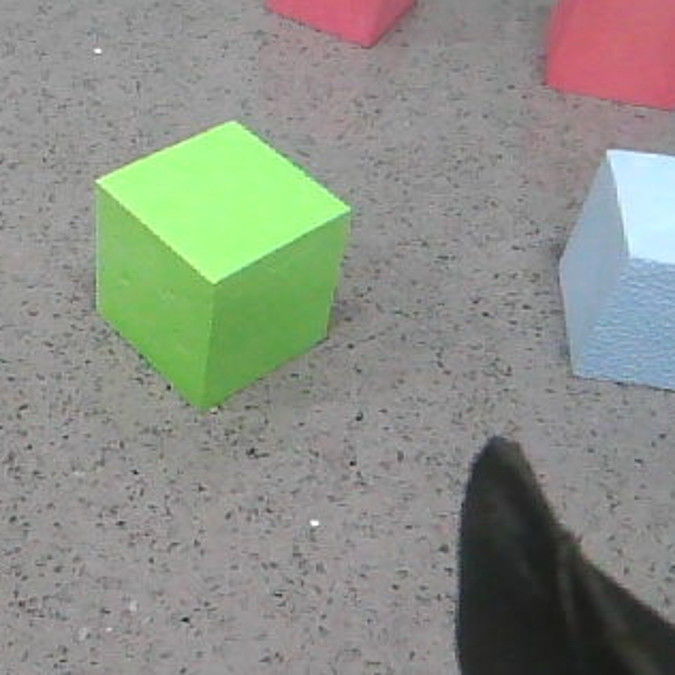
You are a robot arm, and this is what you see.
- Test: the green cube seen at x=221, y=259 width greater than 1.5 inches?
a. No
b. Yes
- b
